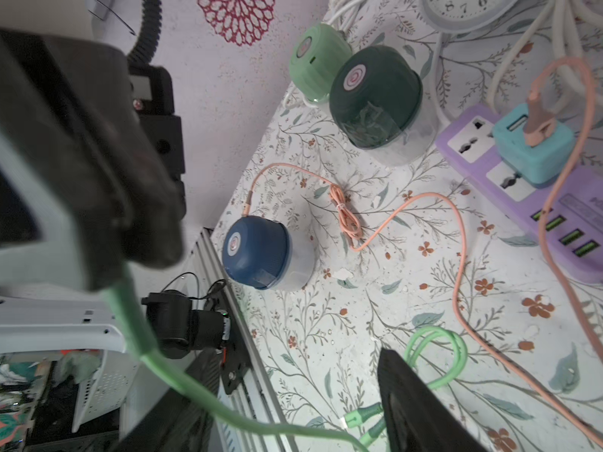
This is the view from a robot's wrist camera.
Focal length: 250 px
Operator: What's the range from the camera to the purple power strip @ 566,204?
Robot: about 7.0 in
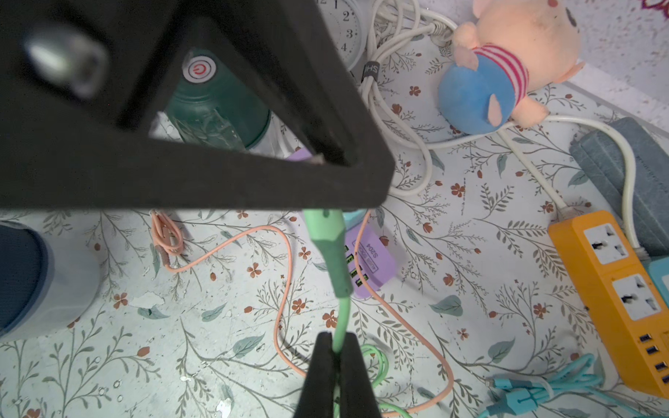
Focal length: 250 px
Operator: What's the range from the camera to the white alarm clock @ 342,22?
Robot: about 10.7 in
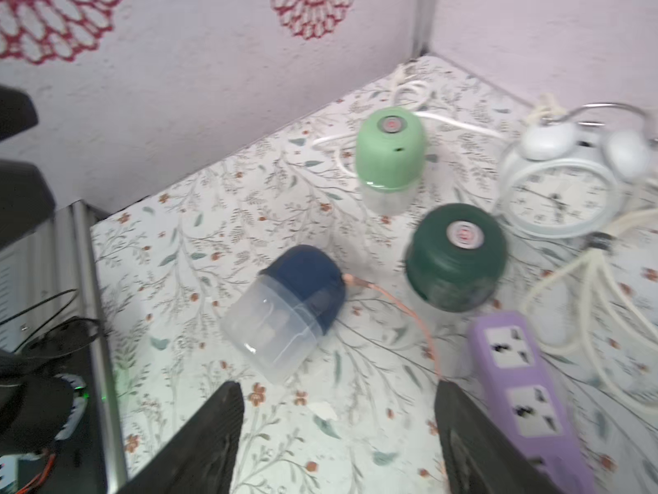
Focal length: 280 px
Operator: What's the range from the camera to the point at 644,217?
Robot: about 11.9 in
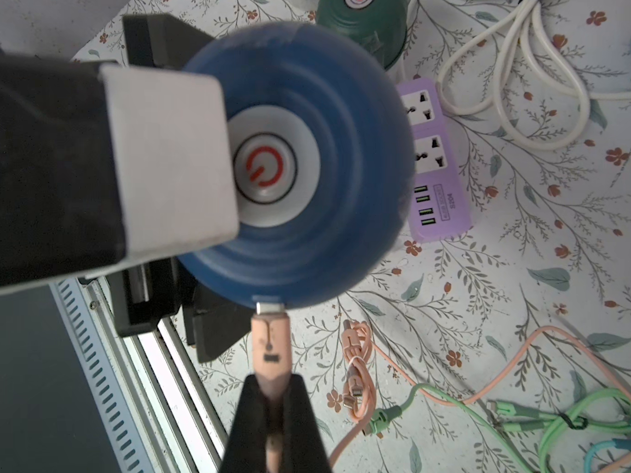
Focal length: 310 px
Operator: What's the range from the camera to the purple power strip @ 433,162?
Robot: about 12.8 in
